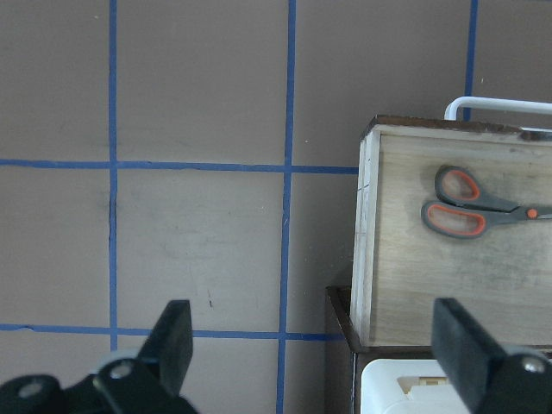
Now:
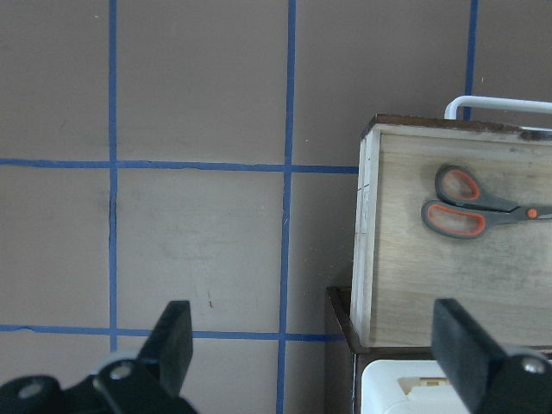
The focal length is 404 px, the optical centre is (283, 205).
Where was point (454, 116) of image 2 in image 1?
[454, 117]
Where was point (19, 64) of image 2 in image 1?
[19, 64]
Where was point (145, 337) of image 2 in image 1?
[145, 336]
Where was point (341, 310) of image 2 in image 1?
[341, 310]
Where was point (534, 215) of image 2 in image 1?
[534, 215]
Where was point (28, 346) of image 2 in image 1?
[28, 346]
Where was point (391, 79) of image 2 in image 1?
[391, 80]
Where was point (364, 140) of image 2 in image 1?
[364, 140]
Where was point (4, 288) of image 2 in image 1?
[5, 288]
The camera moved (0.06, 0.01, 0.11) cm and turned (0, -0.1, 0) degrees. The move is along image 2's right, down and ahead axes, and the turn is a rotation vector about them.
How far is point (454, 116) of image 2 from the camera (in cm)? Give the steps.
In image 1: (454, 117)
Lens distortion: small
With the camera's turn undone = (454, 117) rotated by (0, 0.1, 0) degrees = (455, 117)
Shift in x = 455 − 454 = 1 px, too small to triangulate
Depth ≈ 41.6 cm
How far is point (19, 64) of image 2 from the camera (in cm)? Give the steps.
In image 1: (19, 64)
Lens distortion: small
With the camera's turn undone = (19, 64) rotated by (0, 0.1, 0) degrees = (20, 64)
Shift in x = 20 − 19 = 1 px, too small to triangulate
Depth ≈ 53.9 cm
